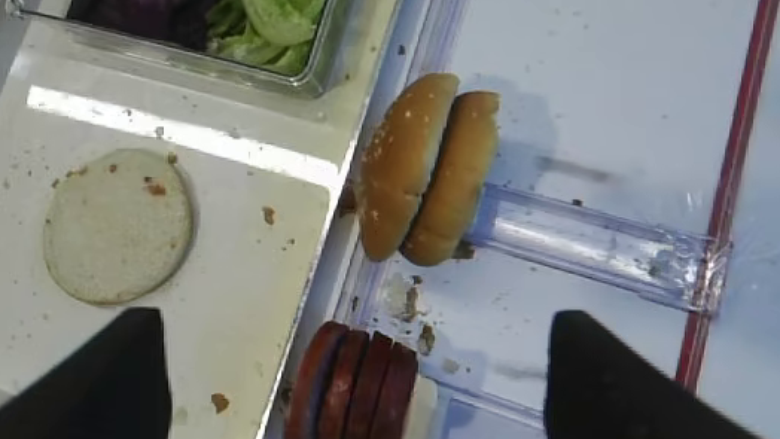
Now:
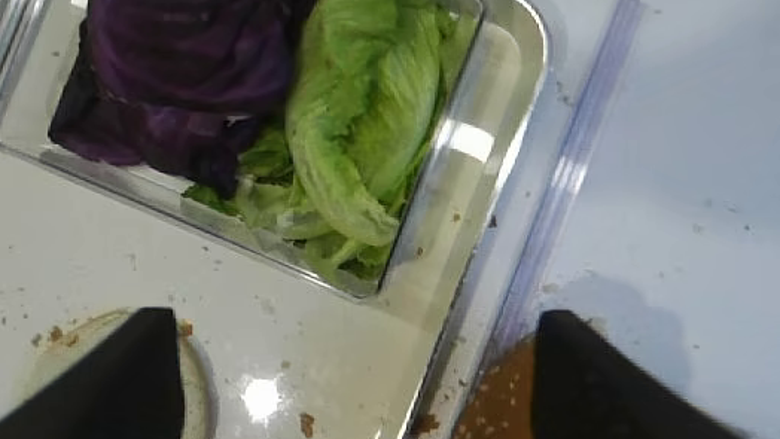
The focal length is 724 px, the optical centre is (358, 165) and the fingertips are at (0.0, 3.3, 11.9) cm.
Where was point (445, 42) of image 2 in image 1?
out of view
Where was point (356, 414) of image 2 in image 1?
[306, 203]
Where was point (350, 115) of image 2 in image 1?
out of view
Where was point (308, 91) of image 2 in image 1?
out of view
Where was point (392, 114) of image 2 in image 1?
out of view
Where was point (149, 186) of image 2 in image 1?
[142, 42]
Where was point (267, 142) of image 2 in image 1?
[226, 0]
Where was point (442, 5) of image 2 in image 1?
out of view
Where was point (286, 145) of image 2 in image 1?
out of view
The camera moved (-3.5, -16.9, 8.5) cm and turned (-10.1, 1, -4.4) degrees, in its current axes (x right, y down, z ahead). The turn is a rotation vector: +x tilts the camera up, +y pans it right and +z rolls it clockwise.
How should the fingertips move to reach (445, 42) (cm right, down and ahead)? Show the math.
Match in image 1: out of view, so can't triangulate
Depth ≈ 31.0 cm
Right of the camera = (x − centre x) × depth / focal length = (445 − 358) × 31.0 / 724 = 3.7 cm
Down from the camera = (y − centre y) × depth / focal length = (42 − 165) × 31.0 / 724 = -5.3 cm
From the fingertips = (right, down, depth) − fingertips = (3.7, -5.3, 31.0) − (0.0, 3.3, 11.9) = (3.7, -8.6, 19.1) cm
Between the fingers? no
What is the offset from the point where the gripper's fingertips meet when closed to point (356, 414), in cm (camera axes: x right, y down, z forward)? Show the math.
Match in image 1: (306, 203)
Lens distortion: small
Without the rotation = (306, 203) rotated by (10.1, -1, 4.4) degrees = (295, 70)
Parallax in y = 70 − 414 = -344 px
Pixels from centre = 70 − 165 = -95 px
Depth = (focal length × move down − pixels from centre × move ahead) / parallax = (724 × (-16.9) − (-95) × 8.5) / (-344) = (-12235.6 − (-807.5)) / (-344) = -11428.1 / (-344) = 33.2 cm
Right of the camera = (x − centre x) × depth / focal length = (356 − 358) × 33.2 / 724 = -0.1 cm
Down from the camera = (y − centre y) × depth / focal length = (414 − 165) × 33.2 / 724 = 11.4 cm
From the fingertips = (right, down, depth) − fingertips = (-0.1, 11.4, 33.2) − (0.0, 3.3, 11.9) = (-0.1, 8.1, 21.3) cm
Between the fingers? no
